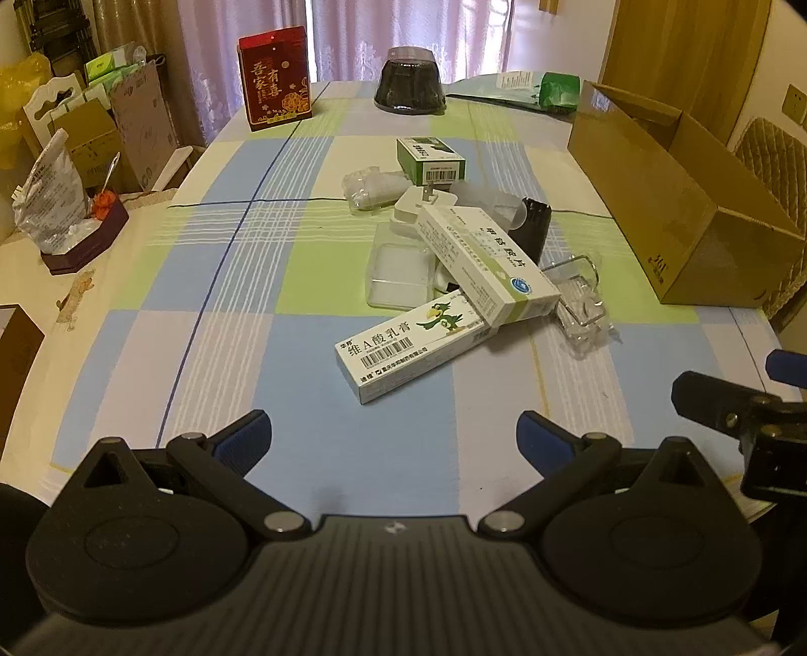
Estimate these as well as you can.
How far should the jaws open to grab the parrot box at pixel (x=404, y=347)? Answer in a sentence.

The real-world width of the parrot box at pixel (x=404, y=347) is close to 4.6 cm.

What distance is the cardboard box at pixel (x=710, y=237) from the camera at? Answer in a sentence.

Along the camera's viewing axis, the cardboard box at pixel (x=710, y=237) is 24.9 cm out.

